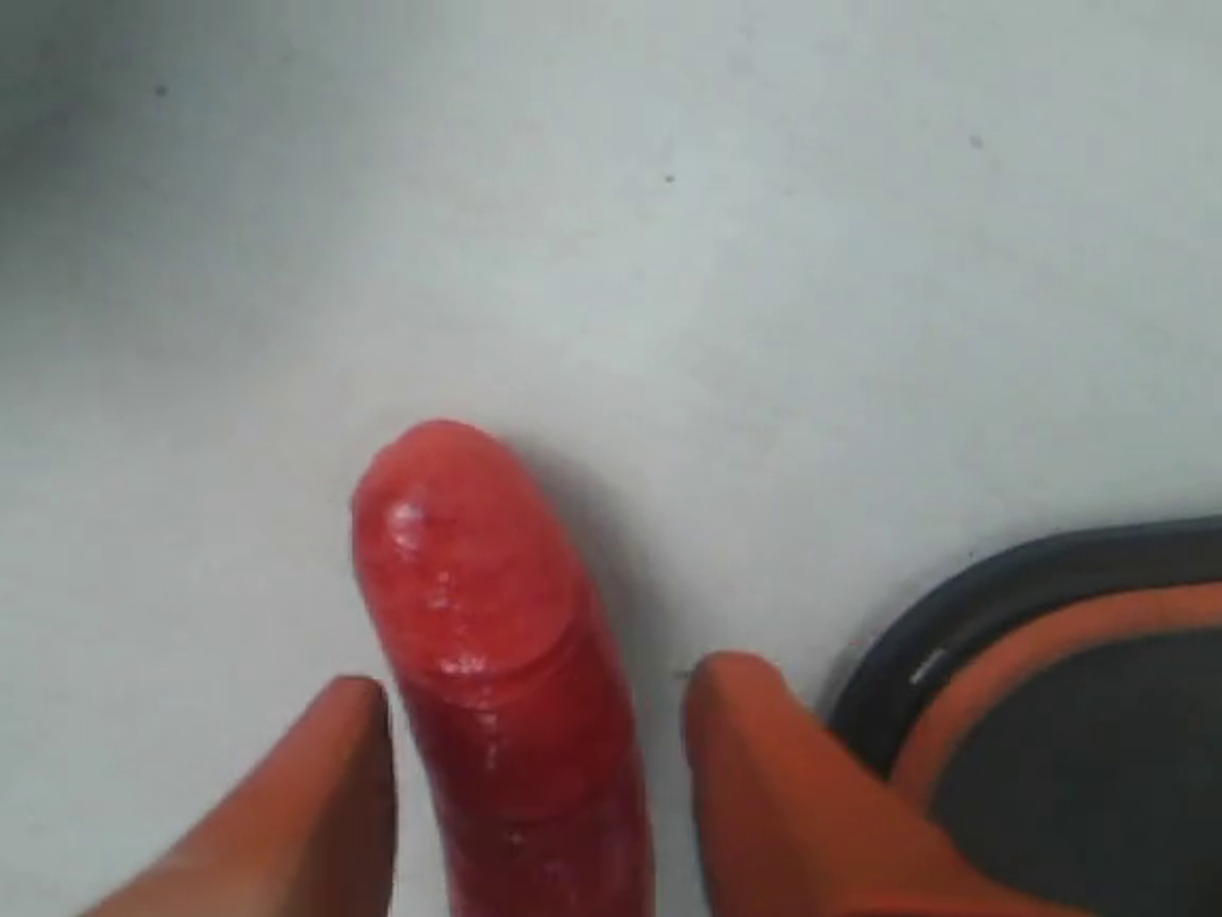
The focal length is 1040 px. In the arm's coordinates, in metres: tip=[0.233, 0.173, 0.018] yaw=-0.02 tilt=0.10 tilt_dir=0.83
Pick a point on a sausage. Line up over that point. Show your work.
Sausage: at (469, 576)
Spot straight below the gripper: (553, 753)
Offset right in the image ≈ -0.010 m
Offset up in the image ≈ 0.021 m
Image right, in the arm's axes = (cos(yaw), sin(yaw)) = (cos(-0.02), sin(-0.02)) = (1.000, -0.020)
Image up, in the arm's axes = (-sin(yaw), cos(yaw)) = (0.020, 1.000)
Move = offset right × image right + offset up × image up = -0.010 × (1.000, -0.020) + 0.021 × (0.020, 1.000) = (-0.010, 0.021) m
Goal = tip + move = (0.233, 0.173) + (-0.010, 0.021) = (0.223, 0.194) m
Length of the move = √((-0.010)² + 0.021²) = 0.023 m
Lined up before the move (within 0.02 m)? 0.023 ≥ 0.02, so no
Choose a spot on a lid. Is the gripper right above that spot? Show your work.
Lid: at (1074, 784)
Spot straight below the gripper: (553, 753)
Offset right in the image ≈ 0.086 m
Offset up in the image ≈ -0.026 m
Image right, in the arm's axes = (cos(yaw), sin(yaw)) = (cos(-0.02), sin(-0.02)) = (1.000, -0.020)
Image up, in the arm's axes = (-sin(yaw), cos(yaw)) = (0.020, 1.000)
Move = offset right × image right + offset up × image up = 0.086 × (1.000, -0.020) + (-0.026) × (0.020, 1.000) = (0.085, -0.028) m
Goal = tip + move = (0.233, 0.173) + (0.085, -0.028) = (0.318, 0.145) m
Length of the move = √(0.085² + (-0.028)²) = 0.089 m
Lined up (within 0.02 m)? 0.089 ≥ 0.02, so no
